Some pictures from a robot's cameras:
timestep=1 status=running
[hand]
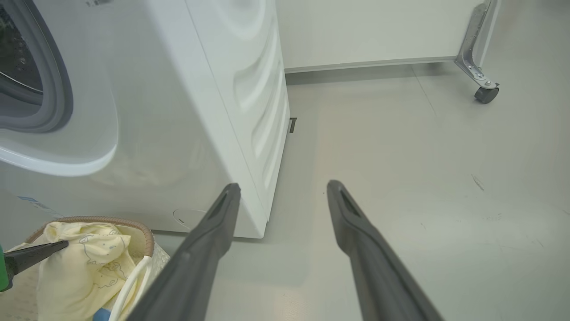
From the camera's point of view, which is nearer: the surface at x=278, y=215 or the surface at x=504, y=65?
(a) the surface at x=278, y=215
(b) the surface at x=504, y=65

(a)

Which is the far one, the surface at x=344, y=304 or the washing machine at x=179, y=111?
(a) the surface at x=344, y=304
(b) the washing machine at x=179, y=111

(a)

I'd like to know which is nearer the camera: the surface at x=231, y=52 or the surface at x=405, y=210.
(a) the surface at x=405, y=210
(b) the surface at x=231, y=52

(b)

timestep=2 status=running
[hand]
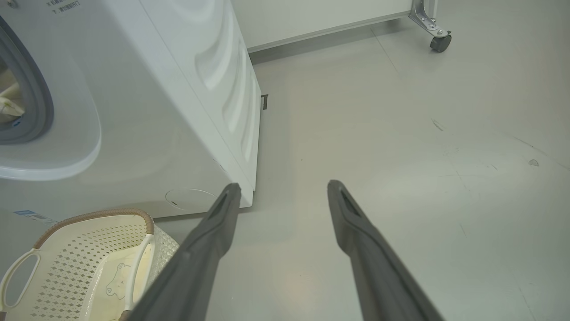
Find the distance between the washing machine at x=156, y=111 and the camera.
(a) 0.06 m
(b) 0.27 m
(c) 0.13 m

(b)

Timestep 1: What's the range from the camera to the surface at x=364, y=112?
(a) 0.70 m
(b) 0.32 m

(a)

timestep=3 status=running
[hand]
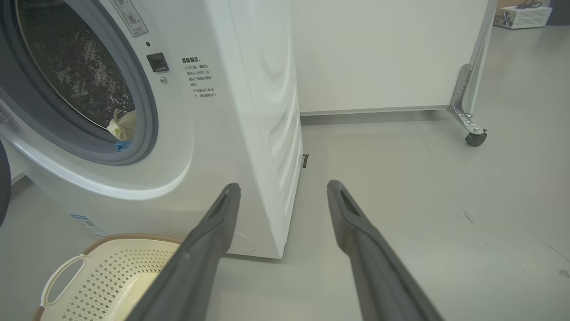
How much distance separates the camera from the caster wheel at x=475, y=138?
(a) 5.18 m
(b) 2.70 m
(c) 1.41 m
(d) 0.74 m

(d)

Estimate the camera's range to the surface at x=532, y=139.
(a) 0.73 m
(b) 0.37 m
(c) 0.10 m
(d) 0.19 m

(a)

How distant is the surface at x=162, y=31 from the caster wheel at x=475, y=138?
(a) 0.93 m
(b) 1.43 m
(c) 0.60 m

(a)

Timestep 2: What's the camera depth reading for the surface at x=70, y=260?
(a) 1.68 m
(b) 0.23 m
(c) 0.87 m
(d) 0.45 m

(d)

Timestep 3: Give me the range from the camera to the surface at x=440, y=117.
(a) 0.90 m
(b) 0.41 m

(a)

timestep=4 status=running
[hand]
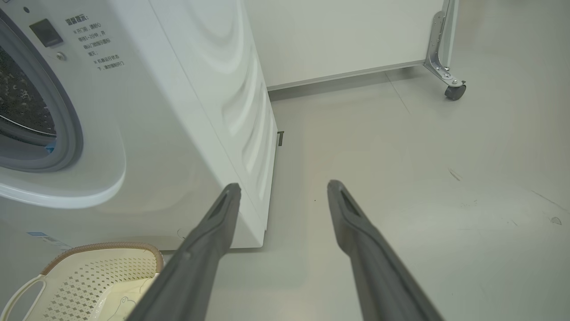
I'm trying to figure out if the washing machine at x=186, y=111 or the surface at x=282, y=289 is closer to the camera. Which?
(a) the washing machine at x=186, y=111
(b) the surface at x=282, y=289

(a)

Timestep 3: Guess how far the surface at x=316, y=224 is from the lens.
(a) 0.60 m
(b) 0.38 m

(a)

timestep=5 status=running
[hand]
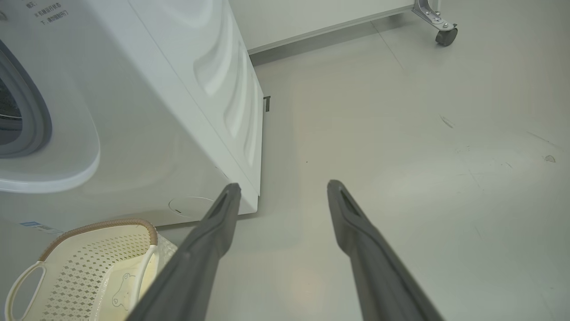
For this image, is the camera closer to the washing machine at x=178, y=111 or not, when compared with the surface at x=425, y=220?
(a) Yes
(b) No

(a)

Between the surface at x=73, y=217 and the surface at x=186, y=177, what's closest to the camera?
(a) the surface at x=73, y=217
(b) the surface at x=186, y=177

(b)

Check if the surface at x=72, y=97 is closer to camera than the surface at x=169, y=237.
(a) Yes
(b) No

(a)

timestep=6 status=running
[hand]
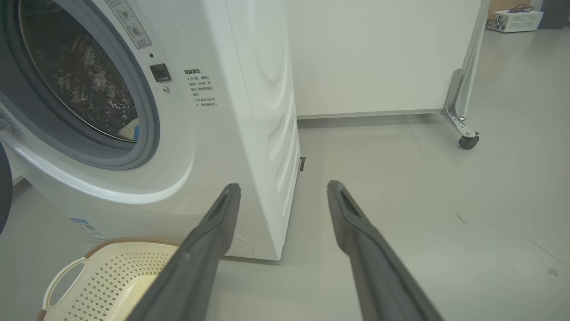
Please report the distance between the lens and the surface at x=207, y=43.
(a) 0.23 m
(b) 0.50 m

(a)

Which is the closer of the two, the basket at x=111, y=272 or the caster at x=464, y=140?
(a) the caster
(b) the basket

(b)

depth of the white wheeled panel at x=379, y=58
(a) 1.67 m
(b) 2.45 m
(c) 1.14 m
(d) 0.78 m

(d)

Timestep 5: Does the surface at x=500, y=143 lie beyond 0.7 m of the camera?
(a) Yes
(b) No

(b)

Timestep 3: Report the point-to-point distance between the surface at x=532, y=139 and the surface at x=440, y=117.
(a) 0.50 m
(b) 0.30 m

(b)

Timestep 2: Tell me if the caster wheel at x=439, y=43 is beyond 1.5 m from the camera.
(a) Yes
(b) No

(b)

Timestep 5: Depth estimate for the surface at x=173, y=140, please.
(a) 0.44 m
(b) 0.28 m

(b)

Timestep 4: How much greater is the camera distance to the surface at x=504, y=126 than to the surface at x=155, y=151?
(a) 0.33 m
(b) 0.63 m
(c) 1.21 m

(a)

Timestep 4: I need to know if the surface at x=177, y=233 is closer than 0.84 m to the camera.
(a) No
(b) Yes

(b)

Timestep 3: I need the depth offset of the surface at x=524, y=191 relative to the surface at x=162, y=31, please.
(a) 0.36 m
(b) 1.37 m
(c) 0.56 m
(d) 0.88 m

(a)

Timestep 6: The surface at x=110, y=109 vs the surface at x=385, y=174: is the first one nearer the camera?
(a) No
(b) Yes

(b)

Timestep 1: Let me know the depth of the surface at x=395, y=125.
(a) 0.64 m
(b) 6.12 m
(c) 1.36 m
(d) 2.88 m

(a)

